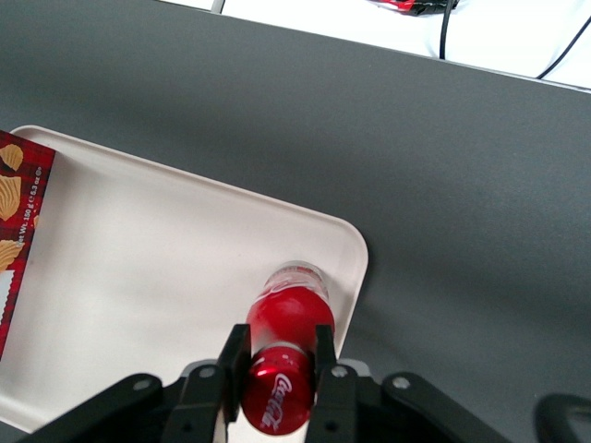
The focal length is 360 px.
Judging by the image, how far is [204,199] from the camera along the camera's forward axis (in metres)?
0.33

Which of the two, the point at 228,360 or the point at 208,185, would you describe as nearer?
the point at 228,360

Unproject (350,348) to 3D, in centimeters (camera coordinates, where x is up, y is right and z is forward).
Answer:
(-10.9, 4.4, 30.6)

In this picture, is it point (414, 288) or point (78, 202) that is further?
point (78, 202)

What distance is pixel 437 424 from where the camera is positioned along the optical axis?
0.08m

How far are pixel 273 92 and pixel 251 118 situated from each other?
32mm

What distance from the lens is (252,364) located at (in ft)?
0.45

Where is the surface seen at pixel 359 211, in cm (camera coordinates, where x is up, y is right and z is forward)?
(0.9, 5.3, 31.6)

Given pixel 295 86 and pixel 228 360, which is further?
pixel 295 86

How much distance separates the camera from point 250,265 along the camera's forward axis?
1.053 feet

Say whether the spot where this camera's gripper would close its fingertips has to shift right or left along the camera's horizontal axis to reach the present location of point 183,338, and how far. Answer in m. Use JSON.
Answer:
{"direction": "left", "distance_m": 0.096}

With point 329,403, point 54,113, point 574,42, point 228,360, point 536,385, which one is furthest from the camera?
point 54,113

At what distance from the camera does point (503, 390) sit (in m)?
0.29

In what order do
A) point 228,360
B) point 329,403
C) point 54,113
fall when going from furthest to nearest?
point 54,113, point 228,360, point 329,403

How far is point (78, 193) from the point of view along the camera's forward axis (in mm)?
345

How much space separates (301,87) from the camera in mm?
332

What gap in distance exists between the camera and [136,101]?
0.35 m

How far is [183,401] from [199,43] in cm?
34.3

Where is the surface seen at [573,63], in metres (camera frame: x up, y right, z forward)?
(0.143, 0.247, 0.318)

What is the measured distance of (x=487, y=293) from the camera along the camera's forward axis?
0.981ft

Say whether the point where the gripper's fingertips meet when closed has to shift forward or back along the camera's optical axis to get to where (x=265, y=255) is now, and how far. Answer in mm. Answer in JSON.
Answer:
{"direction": "forward", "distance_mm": 166}

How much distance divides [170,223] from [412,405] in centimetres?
28.8

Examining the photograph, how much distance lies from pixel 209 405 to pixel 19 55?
439 mm

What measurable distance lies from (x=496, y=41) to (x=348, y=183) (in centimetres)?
19.5

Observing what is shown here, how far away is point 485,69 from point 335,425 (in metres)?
0.34

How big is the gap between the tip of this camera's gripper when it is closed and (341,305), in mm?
162

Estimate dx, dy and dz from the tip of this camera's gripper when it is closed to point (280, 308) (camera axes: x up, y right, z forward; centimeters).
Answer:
(0.9, 0.0, 2.7)
